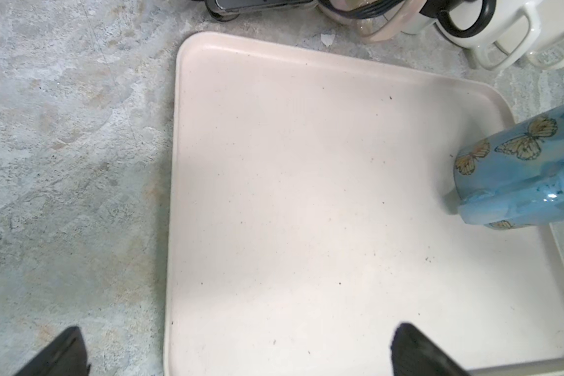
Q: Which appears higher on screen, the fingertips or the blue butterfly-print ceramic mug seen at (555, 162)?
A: The blue butterfly-print ceramic mug seen at (555, 162) is higher in the frame.
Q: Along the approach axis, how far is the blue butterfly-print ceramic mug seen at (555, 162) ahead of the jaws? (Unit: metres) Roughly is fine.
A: Still 0.16 m.
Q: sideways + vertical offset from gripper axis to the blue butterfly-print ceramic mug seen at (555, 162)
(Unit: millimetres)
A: It's 243 mm right and 36 mm down.
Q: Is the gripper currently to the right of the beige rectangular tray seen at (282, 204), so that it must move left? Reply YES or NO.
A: NO
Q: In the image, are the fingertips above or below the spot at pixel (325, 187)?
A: The fingertips appear below the spot at pixel (325, 187) in the image.
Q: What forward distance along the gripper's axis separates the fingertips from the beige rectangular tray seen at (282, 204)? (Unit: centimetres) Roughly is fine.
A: Approx. 16 cm.
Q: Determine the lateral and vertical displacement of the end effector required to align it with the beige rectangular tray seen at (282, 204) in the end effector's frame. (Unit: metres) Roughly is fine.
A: Move 0.04 m right and 0.07 m down.
